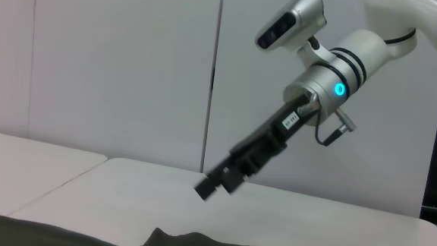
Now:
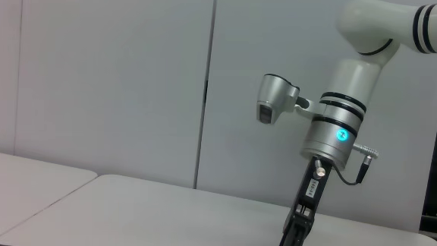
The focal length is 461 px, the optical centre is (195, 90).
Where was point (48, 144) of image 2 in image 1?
[60, 128]
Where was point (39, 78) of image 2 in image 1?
[51, 64]
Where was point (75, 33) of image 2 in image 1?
[87, 21]
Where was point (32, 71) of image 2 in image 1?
[45, 57]
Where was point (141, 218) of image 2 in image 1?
[148, 198]
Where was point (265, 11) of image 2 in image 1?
[272, 0]
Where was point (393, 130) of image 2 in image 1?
[395, 119]
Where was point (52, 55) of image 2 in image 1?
[65, 41]
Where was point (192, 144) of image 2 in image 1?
[199, 130]
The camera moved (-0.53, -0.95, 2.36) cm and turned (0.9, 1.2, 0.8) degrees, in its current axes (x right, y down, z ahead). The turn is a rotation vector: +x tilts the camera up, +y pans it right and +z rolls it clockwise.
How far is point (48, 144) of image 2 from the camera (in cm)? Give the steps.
Match in image 1: (60, 128)
Lens distortion: small
With the camera's turn undone = (60, 128) rotated by (-0.9, -1.2, -0.8) degrees = (50, 138)
Disparity in y = 138 − 144 = -6 px, too small to triangulate
Depth ≈ 93.7 cm
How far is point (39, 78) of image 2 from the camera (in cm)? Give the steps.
Match in image 1: (51, 64)
Lens distortion: small
With the camera's turn undone = (51, 64) rotated by (-0.9, -1.2, -0.8) degrees = (40, 73)
Disparity in y = 73 − 78 = -5 px, too small to triangulate
Depth ≈ 92.5 cm
